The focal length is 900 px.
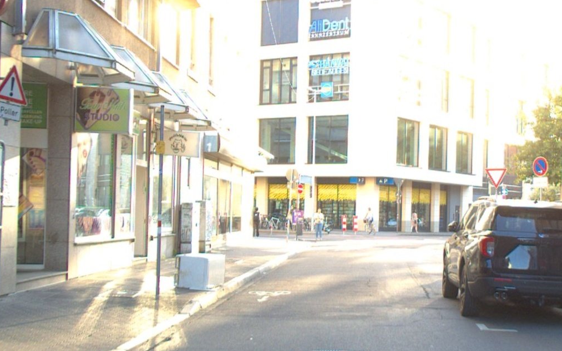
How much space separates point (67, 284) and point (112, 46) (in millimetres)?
4760

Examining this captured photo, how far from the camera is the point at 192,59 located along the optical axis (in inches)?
1111

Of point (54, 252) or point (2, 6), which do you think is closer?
point (2, 6)

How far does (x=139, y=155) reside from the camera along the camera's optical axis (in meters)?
21.6

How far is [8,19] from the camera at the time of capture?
13490mm

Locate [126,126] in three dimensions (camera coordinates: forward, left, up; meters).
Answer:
(16.66, 2.82, 0.86)

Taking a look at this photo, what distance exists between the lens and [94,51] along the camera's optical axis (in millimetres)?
14373

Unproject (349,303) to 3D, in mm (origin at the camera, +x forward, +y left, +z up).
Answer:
(14659, -1134, -2003)

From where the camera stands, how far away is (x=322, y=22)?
66.6 meters

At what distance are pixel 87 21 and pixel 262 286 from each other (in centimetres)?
590

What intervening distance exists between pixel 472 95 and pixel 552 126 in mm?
18617

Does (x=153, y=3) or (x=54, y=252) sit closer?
(x=54, y=252)

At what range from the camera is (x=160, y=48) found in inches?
898

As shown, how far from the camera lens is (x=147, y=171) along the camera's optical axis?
22.7 metres

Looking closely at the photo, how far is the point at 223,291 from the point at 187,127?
996 cm

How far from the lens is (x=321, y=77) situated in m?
67.2

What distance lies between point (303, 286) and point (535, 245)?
647cm

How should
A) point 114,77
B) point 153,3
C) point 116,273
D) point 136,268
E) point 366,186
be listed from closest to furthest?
point 114,77 → point 116,273 → point 136,268 → point 153,3 → point 366,186

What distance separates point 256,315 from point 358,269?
9.77m

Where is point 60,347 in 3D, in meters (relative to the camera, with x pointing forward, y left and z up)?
(9.85, 2.39, -1.78)

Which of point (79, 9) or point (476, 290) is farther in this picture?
point (79, 9)

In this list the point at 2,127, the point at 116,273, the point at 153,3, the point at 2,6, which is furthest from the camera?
the point at 153,3

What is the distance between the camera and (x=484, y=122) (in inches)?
3025
